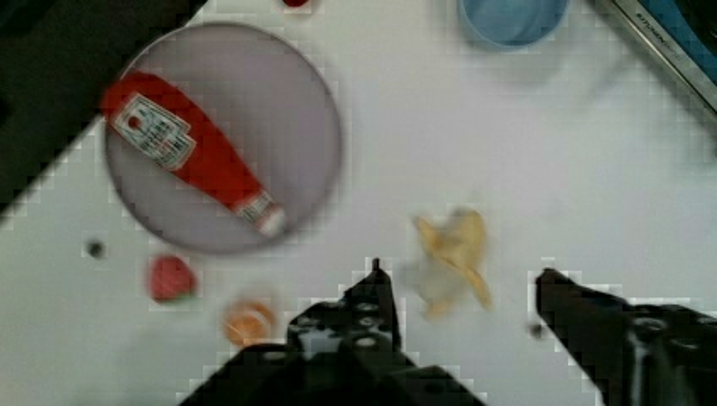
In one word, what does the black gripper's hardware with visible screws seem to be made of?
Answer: Metal
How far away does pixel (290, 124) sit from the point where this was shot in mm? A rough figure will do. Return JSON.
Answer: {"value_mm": 547}
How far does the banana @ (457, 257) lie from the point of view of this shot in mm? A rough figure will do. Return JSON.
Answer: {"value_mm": 547}
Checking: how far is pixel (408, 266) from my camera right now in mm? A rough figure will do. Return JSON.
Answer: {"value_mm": 545}
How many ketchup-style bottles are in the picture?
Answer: Just one
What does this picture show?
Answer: A blurry overhead view of a white tabletop with a red bottle lying on a round plate, a peeled-banana-like item, a strawberry, a small orange item and a blue cup, with black gripper parts at the bottom.
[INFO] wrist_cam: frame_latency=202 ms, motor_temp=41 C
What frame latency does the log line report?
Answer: The log line reports a frame latency of 202 ms.
